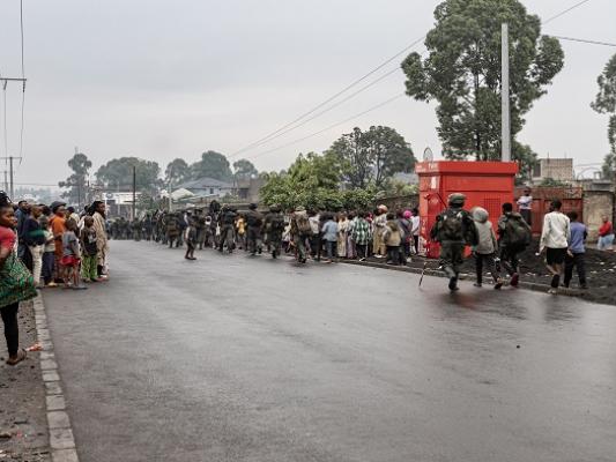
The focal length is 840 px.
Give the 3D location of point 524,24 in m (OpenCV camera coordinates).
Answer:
(10.84, -10.35, 42.21)

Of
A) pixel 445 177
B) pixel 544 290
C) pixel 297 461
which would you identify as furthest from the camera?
pixel 445 177

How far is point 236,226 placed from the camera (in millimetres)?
34981

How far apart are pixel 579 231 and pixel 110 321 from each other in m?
8.62

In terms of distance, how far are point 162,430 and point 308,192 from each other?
3610cm

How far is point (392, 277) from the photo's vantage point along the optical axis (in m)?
19.6

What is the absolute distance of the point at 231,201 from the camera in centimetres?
7863

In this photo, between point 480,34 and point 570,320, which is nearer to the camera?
point 570,320

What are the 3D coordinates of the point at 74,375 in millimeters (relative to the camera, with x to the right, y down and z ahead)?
(-2248, 1397, 8022)

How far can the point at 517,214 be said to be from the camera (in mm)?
16438

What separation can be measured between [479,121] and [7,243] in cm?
3662

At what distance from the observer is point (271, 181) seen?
4641cm

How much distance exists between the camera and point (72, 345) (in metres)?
9.81

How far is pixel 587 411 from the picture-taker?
6428 millimetres

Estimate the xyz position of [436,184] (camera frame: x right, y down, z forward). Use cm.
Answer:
(365, -133, 2390)

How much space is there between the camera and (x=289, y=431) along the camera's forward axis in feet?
19.4

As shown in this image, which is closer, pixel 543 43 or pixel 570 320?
pixel 570 320

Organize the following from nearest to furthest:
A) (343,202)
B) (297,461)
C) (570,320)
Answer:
1. (297,461)
2. (570,320)
3. (343,202)

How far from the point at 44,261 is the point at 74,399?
1107 cm

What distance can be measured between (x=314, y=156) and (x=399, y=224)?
21975mm

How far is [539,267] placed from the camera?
68.3ft

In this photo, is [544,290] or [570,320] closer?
[570,320]

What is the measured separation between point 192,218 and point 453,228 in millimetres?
14078
